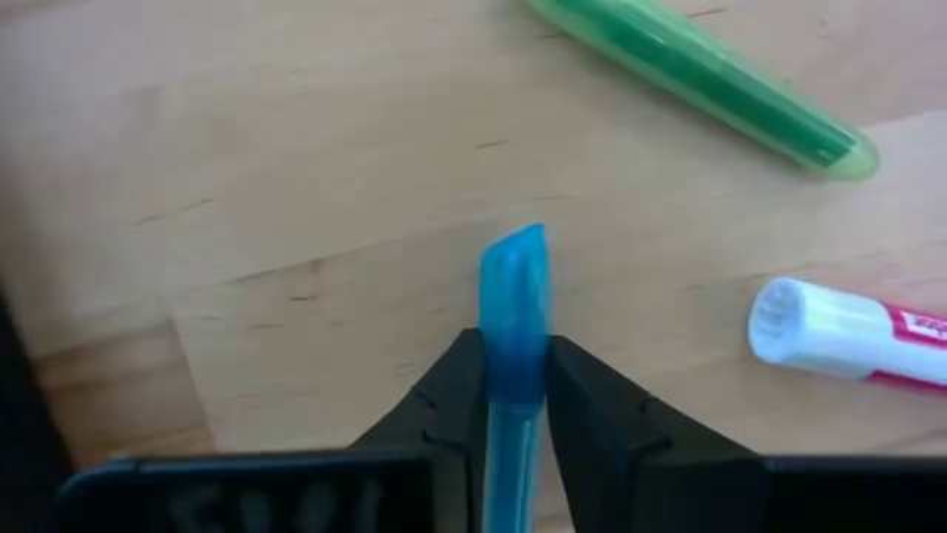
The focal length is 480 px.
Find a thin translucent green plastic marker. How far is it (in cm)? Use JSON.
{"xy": [629, 28], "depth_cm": 7.9}
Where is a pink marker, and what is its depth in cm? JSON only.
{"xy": [844, 335], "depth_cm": 8.5}
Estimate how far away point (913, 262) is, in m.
0.089
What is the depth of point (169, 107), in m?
0.089
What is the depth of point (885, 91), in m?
0.084
